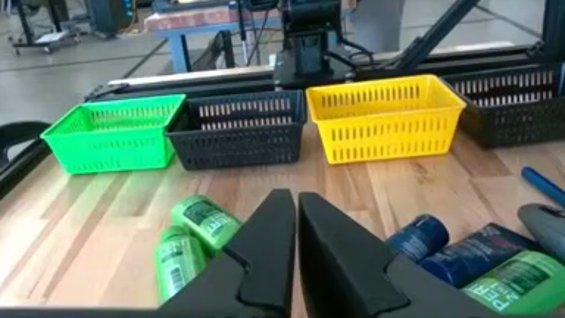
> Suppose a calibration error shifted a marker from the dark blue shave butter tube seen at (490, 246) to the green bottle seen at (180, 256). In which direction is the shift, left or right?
left
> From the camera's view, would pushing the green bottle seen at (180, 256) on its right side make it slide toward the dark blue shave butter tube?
no
